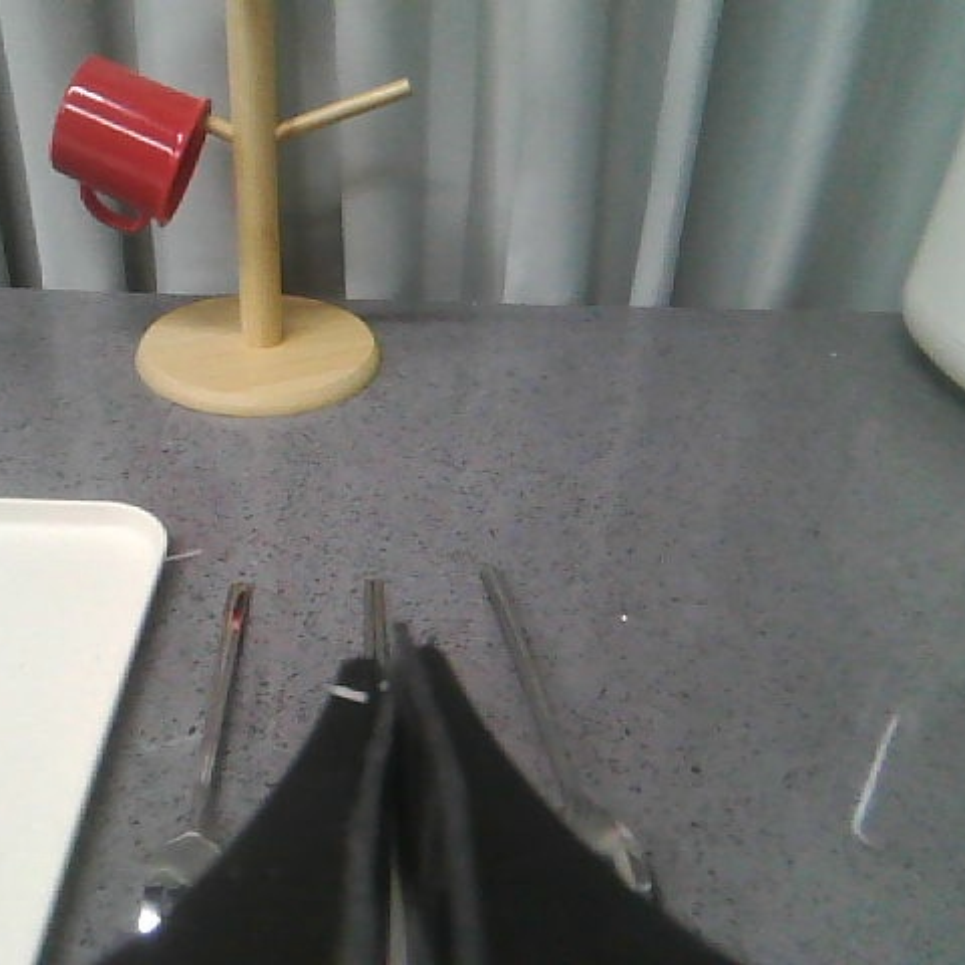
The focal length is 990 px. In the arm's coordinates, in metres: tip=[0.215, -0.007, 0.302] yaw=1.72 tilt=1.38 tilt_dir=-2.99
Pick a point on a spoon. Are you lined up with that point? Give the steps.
Spoon: pixel (545, 712)
Spot straight below the gripper: below the picture
Offset right in the picture ≈ 0.052 m
Offset up in the picture ≈ 0.186 m
Picture right, in the arm's axes = (cos(yaw), sin(yaw)) = (cos(1.72), sin(1.72)) = (-0.149, 0.989)
Picture up, in the arm's axes = (-sin(yaw), cos(yaw)) = (-0.989, -0.149)
Move = offset right × picture right + offset up × picture up = 0.052 × (-0.149, 0.989) + 0.186 × (-0.989, -0.149) = (-0.192, 0.024) m
Target = tip + move = (0.215, -0.007) + (-0.192, 0.024) = (0.023, 0.017) m
Distance to move = √((-0.192)² + 0.024²) = 0.193 m
Lined up (within 0.02 m)? 0.193 ≥ 0.02, so no
